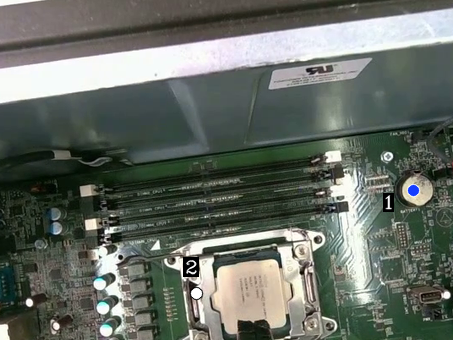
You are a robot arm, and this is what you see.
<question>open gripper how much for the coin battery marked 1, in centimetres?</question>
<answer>About 2.5 cm.</answer>
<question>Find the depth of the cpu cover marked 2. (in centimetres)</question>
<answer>About 20.7 cm.</answer>
